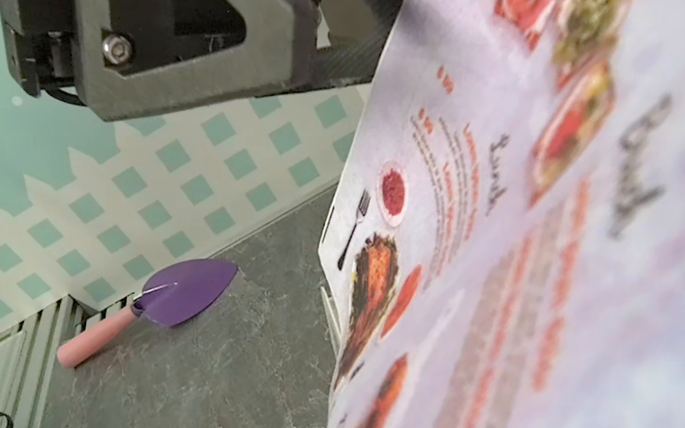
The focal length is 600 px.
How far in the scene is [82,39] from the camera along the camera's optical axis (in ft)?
0.57

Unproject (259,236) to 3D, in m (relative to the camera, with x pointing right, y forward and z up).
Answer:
(-0.095, 0.661, -0.025)

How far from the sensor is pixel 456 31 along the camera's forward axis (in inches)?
5.36

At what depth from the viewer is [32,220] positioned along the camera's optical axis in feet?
2.23

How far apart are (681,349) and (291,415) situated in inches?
17.32

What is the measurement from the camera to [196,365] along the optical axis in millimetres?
553

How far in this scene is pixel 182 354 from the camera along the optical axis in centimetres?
57.2

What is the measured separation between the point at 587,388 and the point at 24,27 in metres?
0.17

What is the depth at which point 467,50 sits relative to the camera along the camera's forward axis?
0.436ft

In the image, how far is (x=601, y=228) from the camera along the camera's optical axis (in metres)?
0.07

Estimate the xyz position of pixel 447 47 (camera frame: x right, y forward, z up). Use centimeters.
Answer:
(2.3, 13.9, 3.4)

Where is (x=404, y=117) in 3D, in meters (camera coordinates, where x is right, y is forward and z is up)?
(0.015, 0.154, 0.022)

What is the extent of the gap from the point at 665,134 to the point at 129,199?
2.260 feet

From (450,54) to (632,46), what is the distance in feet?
0.18

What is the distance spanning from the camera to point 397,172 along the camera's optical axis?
6.12 inches

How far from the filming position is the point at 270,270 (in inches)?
23.94

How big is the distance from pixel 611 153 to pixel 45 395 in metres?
0.68

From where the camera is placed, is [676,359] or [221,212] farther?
[221,212]

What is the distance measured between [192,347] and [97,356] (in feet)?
0.45

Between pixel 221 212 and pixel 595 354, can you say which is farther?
pixel 221 212
